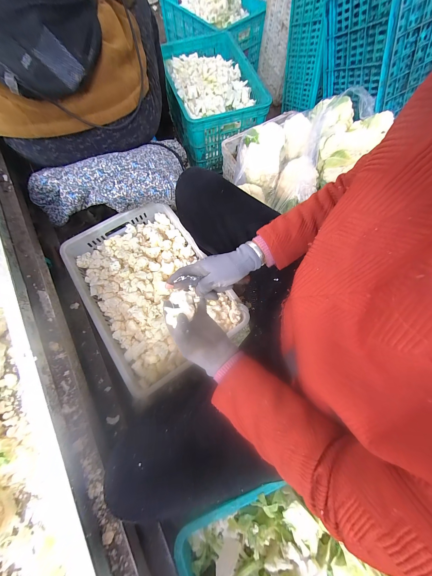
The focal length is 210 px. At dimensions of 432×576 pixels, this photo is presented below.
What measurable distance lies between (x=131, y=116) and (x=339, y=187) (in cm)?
54.9

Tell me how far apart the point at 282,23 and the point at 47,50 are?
3.697 feet

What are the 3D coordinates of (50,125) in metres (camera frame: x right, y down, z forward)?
(-0.401, -0.395, 0.503)

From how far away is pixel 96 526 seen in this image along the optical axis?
0.322m

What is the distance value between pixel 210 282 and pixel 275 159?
496 mm

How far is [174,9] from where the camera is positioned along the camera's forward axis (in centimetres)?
119.3

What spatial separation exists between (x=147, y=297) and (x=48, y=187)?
15.98 inches

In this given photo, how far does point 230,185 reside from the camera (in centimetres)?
44.5

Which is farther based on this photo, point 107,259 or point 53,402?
point 107,259

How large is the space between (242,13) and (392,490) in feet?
5.848

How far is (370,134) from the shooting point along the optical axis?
57.6cm

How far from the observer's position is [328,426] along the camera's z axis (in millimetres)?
266

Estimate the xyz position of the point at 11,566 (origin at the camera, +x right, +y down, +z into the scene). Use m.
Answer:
(-0.320, 0.436, 0.325)

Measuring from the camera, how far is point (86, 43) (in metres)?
0.428

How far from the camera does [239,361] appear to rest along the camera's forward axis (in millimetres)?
332

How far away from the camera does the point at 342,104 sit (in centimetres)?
61.7

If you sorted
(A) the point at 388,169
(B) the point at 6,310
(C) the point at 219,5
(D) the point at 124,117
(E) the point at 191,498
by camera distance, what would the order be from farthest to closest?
(C) the point at 219,5
(D) the point at 124,117
(B) the point at 6,310
(E) the point at 191,498
(A) the point at 388,169

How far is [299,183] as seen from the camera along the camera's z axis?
55.8 centimetres

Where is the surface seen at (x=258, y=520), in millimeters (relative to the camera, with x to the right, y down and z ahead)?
(86, 471, 419)

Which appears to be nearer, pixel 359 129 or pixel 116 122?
pixel 116 122

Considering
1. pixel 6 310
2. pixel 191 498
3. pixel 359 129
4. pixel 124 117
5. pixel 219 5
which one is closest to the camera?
pixel 191 498

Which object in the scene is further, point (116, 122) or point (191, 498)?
point (116, 122)

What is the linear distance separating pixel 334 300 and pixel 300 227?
174 mm
